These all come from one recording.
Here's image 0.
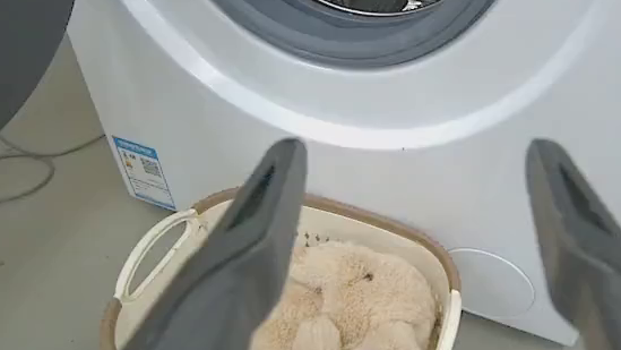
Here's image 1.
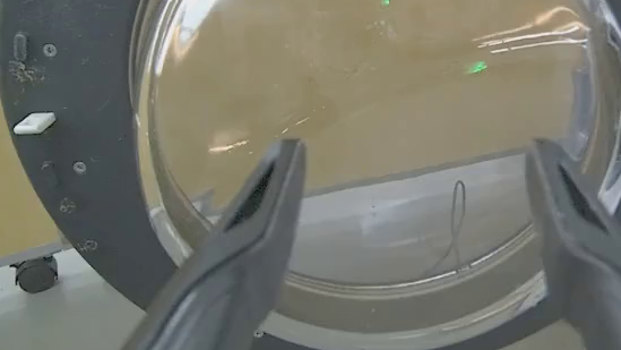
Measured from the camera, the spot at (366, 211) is 352 millimeters away.
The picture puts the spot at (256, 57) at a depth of 323 millimeters.
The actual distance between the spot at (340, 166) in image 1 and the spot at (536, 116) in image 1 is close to 124 millimeters.
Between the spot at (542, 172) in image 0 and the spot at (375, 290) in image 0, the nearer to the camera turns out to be the spot at (542, 172) in image 0.
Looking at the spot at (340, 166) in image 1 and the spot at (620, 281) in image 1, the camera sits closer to the spot at (620, 281) in image 1.
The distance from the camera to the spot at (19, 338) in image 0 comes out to 716 millimeters.
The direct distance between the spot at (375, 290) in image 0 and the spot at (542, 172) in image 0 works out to 446 millimeters.
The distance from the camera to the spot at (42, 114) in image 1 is 358 millimeters.
